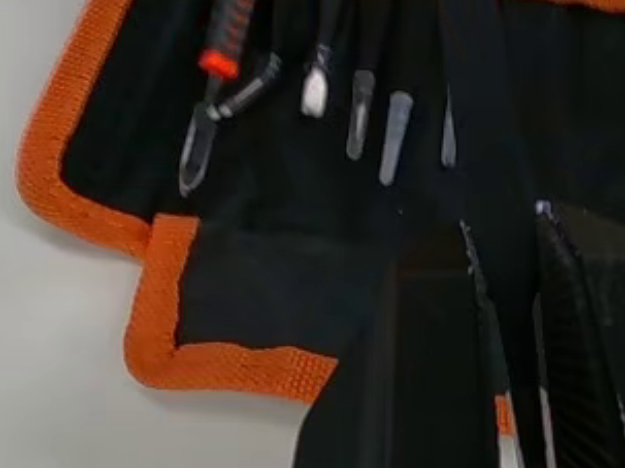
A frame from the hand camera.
Operator: what depth is the point at <520, 254> at
I need it in inches.
Robot: ~3.8 in
Operator: Would the point at <518, 316> be farther from the viewpoint than the point at <302, 458>? Write 1 for yes and 0 for no.
Robot: 1
Operator: quick q: the point at <436, 396> under 1 in from the cam? Write 1 for yes and 0 for no.
Robot: 0
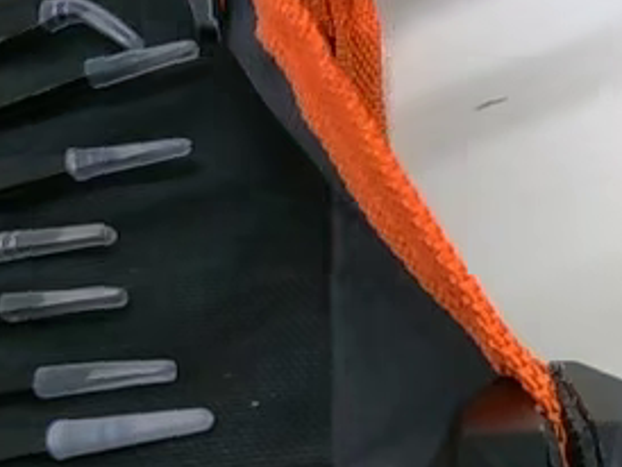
Operator: what depth is the point at <198, 146> at
I need it in inches.
Robot: ~7.1 in
Operator: Would the point at <332, 291> be farther from the viewpoint than the point at <60, 150>? Write 1 for yes and 0 for no.
Robot: 0
Operator: quick q: the point at <589, 266> under 3 in from the cam? Write 1 for yes and 0 for no.
Robot: 0
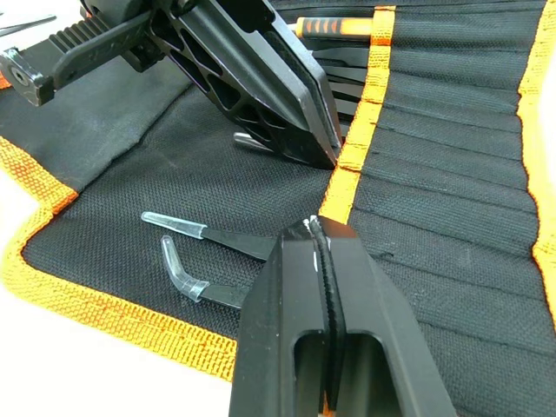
Operator: what depth is the point at <210, 43> at
I need it in inches.
Robot: ~4.2 in
Operator: Would the point at <453, 288> be farther from the viewpoint than the point at <80, 108>? Write 1 for yes and 0 for no.
Robot: 0
Operator: quick q: the point at <54, 263> under 2 in from the cam? Write 1 for yes and 0 for no.
Robot: 0
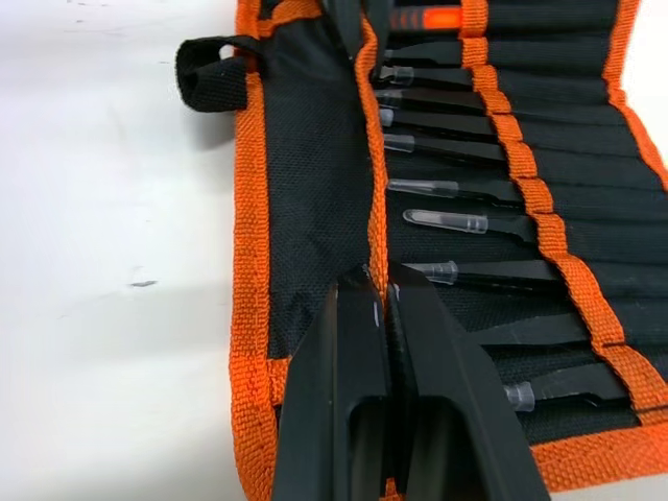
Operator: what depth is the point at <177, 128> at
I need it in inches.
Robot: ~5.6 in
Operator: Would the point at <262, 135> be farther from the viewpoint than the point at <602, 397>? Write 1 for yes and 0 for no.
Robot: 1
Operator: quick q: the point at <513, 142> under 2.6 in from the cam? Write 1 for yes and 0 for no.
Robot: 0
